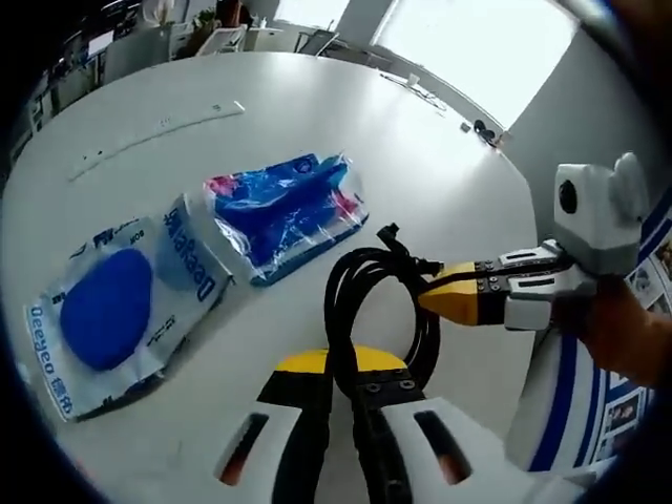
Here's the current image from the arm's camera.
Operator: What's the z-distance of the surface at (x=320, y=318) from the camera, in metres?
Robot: 0.155 metres
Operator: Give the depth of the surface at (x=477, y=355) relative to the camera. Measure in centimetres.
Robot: 18.5 centimetres
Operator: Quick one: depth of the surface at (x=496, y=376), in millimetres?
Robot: 177 millimetres
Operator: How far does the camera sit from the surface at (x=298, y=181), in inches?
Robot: 6.9 inches
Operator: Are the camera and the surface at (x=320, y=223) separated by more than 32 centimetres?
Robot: no
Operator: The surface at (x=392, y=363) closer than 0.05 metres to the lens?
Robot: no
